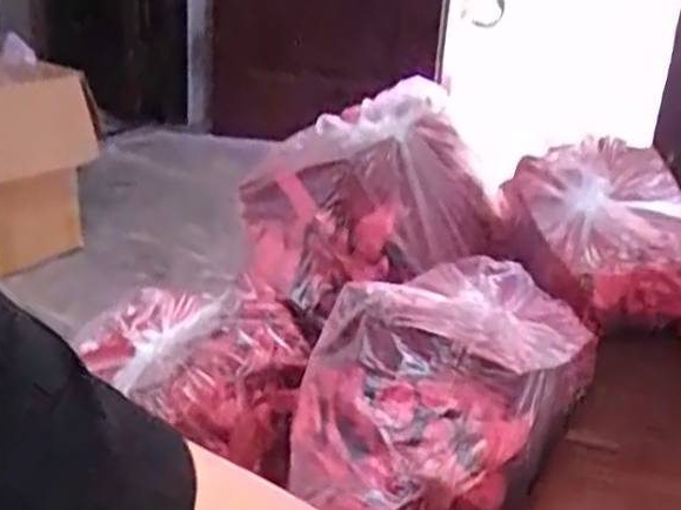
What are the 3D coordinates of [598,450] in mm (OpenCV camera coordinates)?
(179, 136, 586)

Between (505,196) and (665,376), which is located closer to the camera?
(665,376)

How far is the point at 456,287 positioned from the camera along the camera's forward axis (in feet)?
2.119

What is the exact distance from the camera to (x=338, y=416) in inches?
22.90

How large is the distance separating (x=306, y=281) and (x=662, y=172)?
337 millimetres

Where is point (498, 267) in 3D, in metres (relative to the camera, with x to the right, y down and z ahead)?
(0.122, 0.010, 0.657)

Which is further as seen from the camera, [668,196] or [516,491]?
[668,196]

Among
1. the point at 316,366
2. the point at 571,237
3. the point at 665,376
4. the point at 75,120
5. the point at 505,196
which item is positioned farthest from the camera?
the point at 75,120

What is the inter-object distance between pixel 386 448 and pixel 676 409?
0.249 m

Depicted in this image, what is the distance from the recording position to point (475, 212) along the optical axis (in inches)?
30.82

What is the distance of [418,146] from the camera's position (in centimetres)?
77.3

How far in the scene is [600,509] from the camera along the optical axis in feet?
1.798

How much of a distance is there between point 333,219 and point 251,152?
197.6 cm

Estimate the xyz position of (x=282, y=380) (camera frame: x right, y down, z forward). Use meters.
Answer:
(-0.046, 0.100, 0.683)

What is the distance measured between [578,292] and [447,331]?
218mm

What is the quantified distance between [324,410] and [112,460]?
0.362 meters

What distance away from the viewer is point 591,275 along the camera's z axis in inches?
28.22

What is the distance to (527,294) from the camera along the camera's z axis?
2.150 feet

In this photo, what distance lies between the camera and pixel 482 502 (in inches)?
20.70

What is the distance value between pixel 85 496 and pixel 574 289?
0.567m

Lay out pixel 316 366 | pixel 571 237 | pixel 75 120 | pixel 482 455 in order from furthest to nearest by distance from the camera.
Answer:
pixel 75 120, pixel 571 237, pixel 316 366, pixel 482 455

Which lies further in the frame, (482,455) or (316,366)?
(316,366)

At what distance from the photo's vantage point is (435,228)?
78.8 cm
